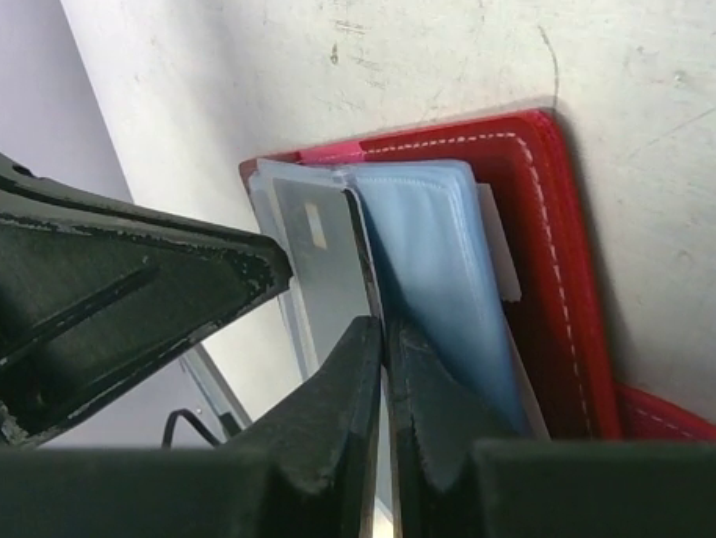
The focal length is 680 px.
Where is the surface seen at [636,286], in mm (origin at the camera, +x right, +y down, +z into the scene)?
(37, 2, 88)

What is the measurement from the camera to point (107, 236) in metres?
0.184

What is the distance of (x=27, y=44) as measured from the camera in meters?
0.577

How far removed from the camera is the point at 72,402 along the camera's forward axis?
19.0cm

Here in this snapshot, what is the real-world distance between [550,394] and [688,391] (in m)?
0.026

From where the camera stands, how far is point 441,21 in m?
0.104

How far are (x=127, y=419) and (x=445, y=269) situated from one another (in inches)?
27.19

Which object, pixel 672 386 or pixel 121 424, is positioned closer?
pixel 672 386

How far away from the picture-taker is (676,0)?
0.067 m

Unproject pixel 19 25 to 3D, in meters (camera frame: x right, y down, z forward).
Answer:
(-0.279, -0.201, 0.569)

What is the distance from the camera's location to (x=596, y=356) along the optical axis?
0.316 ft

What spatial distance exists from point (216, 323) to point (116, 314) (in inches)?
1.07

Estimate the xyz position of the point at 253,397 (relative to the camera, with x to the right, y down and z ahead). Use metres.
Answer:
(-0.064, 0.079, 0.429)

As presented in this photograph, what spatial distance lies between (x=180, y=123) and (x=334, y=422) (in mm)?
246

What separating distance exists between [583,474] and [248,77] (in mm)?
183

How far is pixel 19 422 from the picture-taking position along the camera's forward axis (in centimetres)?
18.2

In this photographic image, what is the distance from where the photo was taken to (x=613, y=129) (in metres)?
0.081

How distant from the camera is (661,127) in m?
0.075

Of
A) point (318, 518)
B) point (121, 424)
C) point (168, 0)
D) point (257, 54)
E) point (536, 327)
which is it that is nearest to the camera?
point (318, 518)

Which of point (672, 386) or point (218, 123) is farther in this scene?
point (218, 123)

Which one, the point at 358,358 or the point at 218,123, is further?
the point at 218,123

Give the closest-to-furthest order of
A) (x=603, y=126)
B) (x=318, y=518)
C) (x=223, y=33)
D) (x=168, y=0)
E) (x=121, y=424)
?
(x=318, y=518), (x=603, y=126), (x=223, y=33), (x=168, y=0), (x=121, y=424)

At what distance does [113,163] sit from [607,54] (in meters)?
0.626
